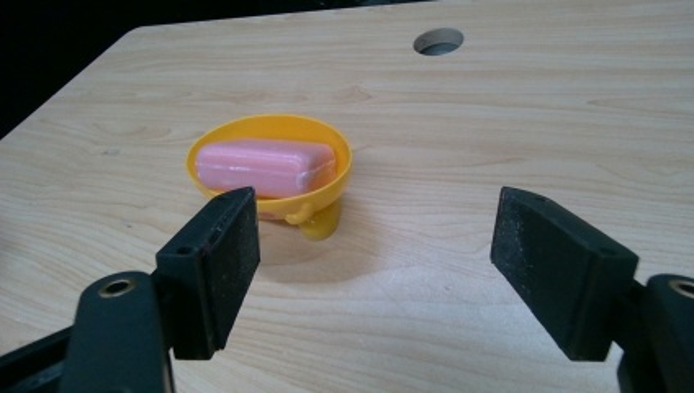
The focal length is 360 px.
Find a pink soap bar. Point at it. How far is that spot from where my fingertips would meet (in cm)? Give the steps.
Where the fingertips would meet: at (374, 217), depth ≈ 11.2 cm
Pink soap bar: at (285, 167), depth ≈ 20.2 cm
Ahead = object depth − fingertip depth = 20.2 − 11.2 = 9.0 cm
Right of the fingertips ≈ -4.3 cm
Down from the fingertips ≈ -2.3 cm
Total distance = √(ahead² + right² + down²) = √(9.0² + (-4.3)² + (-2.3)²) = 10.2 cm
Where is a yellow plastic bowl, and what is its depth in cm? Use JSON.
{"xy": [310, 210], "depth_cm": 21.3}
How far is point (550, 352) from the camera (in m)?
0.174
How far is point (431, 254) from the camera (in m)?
0.221
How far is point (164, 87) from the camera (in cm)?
44.9
